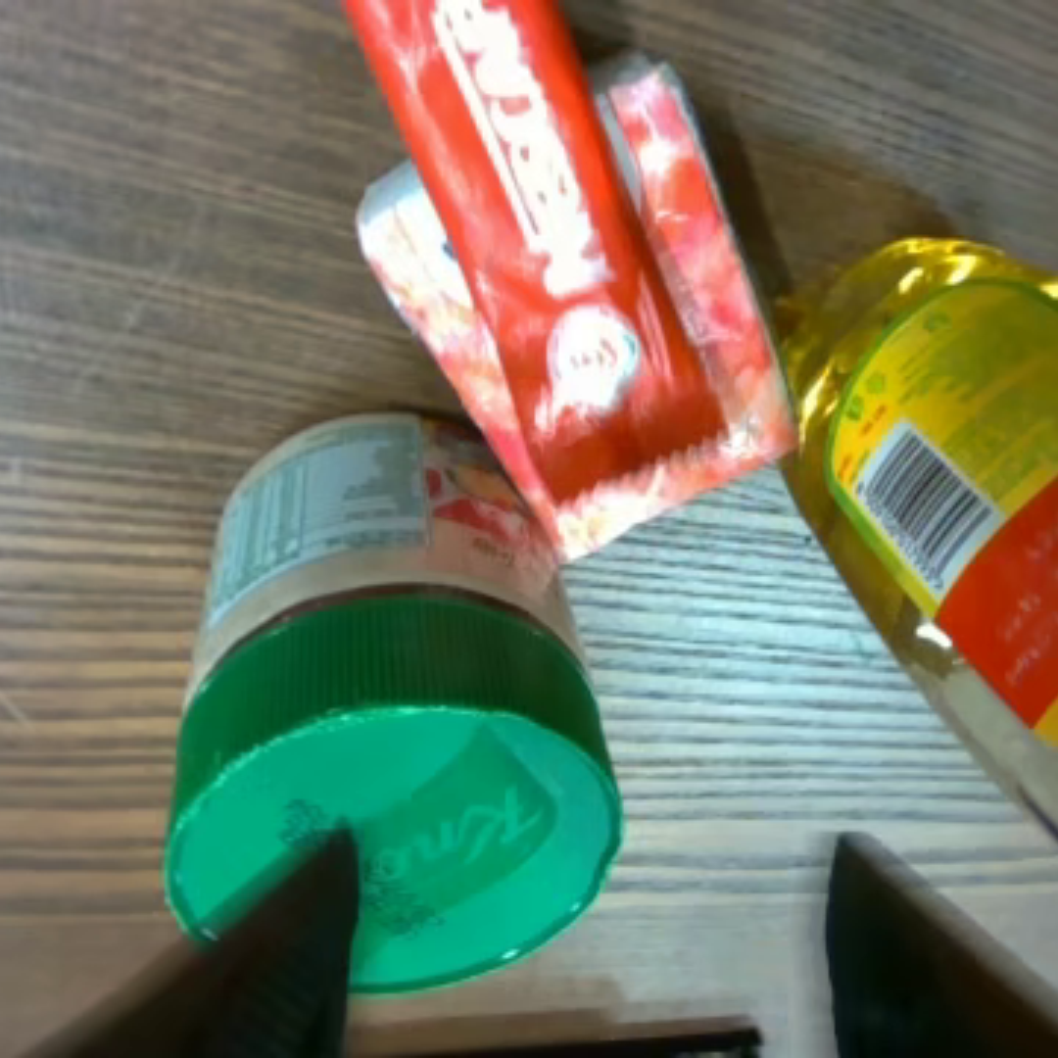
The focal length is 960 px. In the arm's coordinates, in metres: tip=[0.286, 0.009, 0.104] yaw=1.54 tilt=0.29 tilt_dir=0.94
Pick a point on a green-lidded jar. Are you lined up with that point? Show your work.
Green-lidded jar: pixel (395, 709)
Going straight down, the gripper lands at: (471, 451)
Error right in the picture ≈ -0.017 m
Error up in the picture ≈ -0.006 m
Picture right, in the arm's axes = (cos(yaw), sin(yaw)) = (cos(1.54), sin(1.54)) = (0.031, 1.000)
Picture up, in the arm's axes = (-sin(yaw), cos(yaw)) = (-1.000, 0.031)
Move = error right · picture right + error up · picture up = -0.017 · (0.031, 1.000) + (-0.006) · (-1.000, 0.031) = (0.005, -0.017) m
Target = tip + move = (0.286, 0.009) + (0.005, -0.017) = (0.291, -0.008) m
Length of the move = √(0.005² + (-0.017)²) = 0.018 m
Lined up (within 0.02 m)? 0.018 < 0.02, so yes
